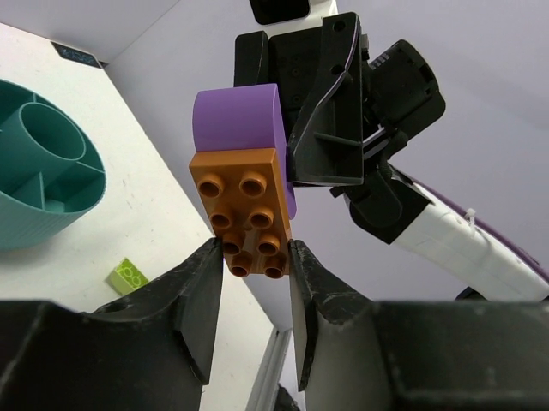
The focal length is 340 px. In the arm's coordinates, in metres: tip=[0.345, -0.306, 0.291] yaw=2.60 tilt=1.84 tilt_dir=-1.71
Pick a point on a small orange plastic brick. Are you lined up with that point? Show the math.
Small orange plastic brick: pixel (244, 199)
Going straight down, the gripper lands at: (252, 248)
Offset right in the image ~ -0.024 m
Offset up in the image ~ -0.011 m, after correcting for the viewing angle (in raw pixels, the point is above the landing spot)
Image right, in the arm's axes = (cos(yaw), sin(yaw)) = (cos(2.60), sin(2.60)) = (-0.857, 0.516)
Image up, in the arm's axes = (-sin(yaw), cos(yaw)) = (-0.516, -0.857)
Move = offset right * image right + offset up * image up = -0.024 * (-0.857, 0.516) + (-0.011) * (-0.516, -0.857) = (0.026, -0.003) m
Target = tip + move = (0.345, -0.306) + (0.026, -0.003) = (0.371, -0.309) m
Length of the move = sqrt(0.026**2 + (-0.003)**2) = 0.026 m
Lined up (within 0.02 m)? 0.026 >= 0.02, so no
